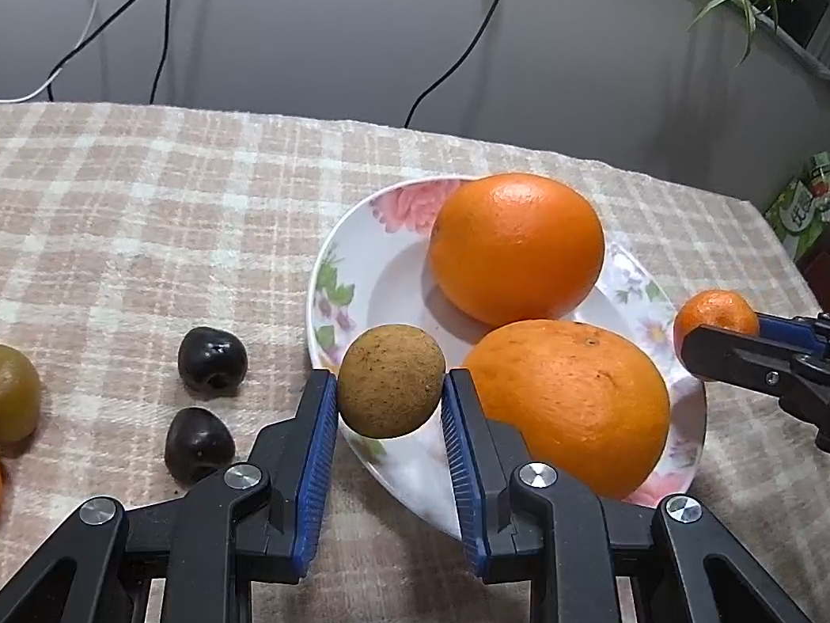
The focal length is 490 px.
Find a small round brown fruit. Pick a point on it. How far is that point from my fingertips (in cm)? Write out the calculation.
Where the fingertips would meet: pixel (389, 386), depth ≈ 13.1 cm
Small round brown fruit: pixel (392, 366), depth ≈ 11.3 cm
Ahead = object depth - fingertip depth = 11.3 - 13.1 = -1.8 cm
Right of the fingertips ≈ 0.1 cm
Down from the fingertips ≈ -1.0 cm
Total distance = √(ahead² + right² + down²) = √((-1.8)² + 0.1² + (-1.0)²) = 2.1 cm
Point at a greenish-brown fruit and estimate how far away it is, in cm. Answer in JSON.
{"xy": [1, 388], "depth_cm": 11.6}
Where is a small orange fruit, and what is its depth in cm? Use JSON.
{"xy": [516, 241], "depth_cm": 17.7}
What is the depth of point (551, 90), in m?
0.485
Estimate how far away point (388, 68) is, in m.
0.440
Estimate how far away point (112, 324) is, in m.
0.170
